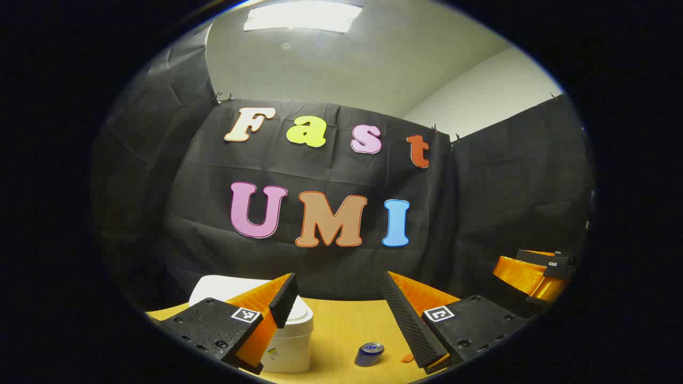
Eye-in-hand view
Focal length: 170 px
Camera distance of pixel <434, 89>? (in cm)
Answer: 180.5 centimetres
What's the straight distance from pixel <216, 228> over to pixel <289, 94>? (in cm)
Answer: 232.2 centimetres
Compare the depth of pixel <289, 94> and pixel <246, 305>. Which is farther?
Answer: Pixel <289, 94>
Pixel <372, 307> or pixel <451, 164>, which one's closer?
Answer: Pixel <372, 307>
So how far away from us is pixel <322, 268> in this picture? (in cm)
Answer: 71.0 centimetres
How far is pixel <216, 228> from me, looking through this camera? (in cm)
Answer: 64.0 centimetres
